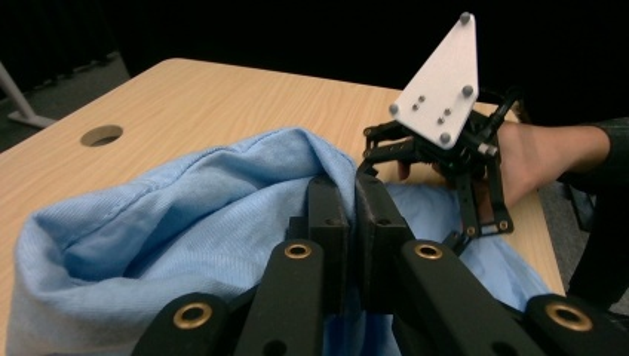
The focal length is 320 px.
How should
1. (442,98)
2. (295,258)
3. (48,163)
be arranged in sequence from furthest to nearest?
(48,163)
(442,98)
(295,258)

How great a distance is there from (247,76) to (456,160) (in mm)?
408

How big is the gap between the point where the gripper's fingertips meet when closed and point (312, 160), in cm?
2.3

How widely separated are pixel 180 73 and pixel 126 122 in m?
0.162

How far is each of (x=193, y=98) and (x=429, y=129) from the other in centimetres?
39.0

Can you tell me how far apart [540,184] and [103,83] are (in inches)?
102.03

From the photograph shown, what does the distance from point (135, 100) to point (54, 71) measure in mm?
2303

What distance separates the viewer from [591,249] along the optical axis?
0.469 m

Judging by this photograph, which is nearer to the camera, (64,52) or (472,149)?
(472,149)

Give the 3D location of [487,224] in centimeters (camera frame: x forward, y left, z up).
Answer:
(24.1, -13.0, -3.5)

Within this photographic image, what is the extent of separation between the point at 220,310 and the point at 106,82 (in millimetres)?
2645

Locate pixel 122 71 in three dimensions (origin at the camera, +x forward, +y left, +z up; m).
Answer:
(2.317, 1.394, 0.771)

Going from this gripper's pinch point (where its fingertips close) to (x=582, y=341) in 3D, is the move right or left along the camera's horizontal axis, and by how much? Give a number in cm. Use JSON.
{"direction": "right", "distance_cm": 3.2}

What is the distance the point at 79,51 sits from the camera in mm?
2247

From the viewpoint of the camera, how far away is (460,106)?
8.13 inches

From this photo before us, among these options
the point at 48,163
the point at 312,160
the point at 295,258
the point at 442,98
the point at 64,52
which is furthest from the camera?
the point at 64,52

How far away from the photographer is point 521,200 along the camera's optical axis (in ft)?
1.079

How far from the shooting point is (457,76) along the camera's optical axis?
0.690 ft

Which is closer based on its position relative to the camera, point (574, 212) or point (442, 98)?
point (442, 98)

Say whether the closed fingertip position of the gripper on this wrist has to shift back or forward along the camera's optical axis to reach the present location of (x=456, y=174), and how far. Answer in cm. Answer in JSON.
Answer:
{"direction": "forward", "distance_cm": 14.1}

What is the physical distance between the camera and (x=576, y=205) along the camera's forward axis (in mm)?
1315

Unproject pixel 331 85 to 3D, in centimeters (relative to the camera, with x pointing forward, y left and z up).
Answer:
(52.4, -2.7, 15.1)

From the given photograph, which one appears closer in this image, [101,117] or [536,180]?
[536,180]

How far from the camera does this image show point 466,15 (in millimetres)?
213

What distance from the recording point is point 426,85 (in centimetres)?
22.1

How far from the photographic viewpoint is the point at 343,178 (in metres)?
0.106

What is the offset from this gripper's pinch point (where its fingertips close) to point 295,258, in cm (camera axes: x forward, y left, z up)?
(-4.5, 1.4, -1.0)
